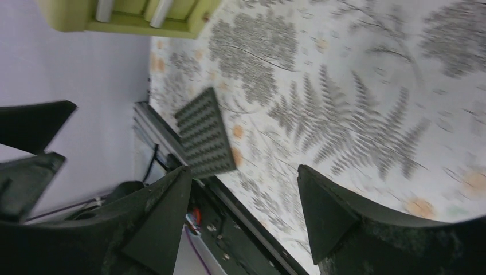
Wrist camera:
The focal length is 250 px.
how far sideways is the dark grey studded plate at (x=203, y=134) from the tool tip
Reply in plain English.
Close to 67 millimeters to the left.
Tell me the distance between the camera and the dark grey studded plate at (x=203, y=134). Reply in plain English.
Maybe 397 millimeters.
